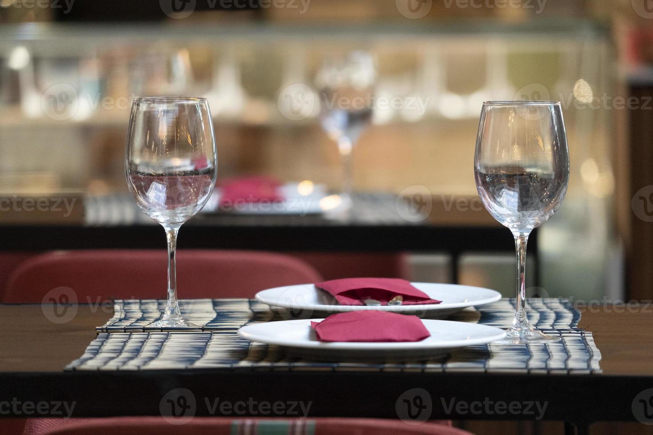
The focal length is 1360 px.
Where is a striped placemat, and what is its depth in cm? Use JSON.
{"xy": [258, 357], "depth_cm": 120.3}
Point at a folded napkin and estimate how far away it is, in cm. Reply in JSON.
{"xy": [374, 291], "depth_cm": 138.0}
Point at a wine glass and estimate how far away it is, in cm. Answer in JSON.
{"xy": [521, 179], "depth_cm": 125.9}
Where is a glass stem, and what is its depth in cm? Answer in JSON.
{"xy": [521, 282], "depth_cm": 128.6}
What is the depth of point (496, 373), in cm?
114.3
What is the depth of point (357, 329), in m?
1.189
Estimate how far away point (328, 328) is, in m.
1.198
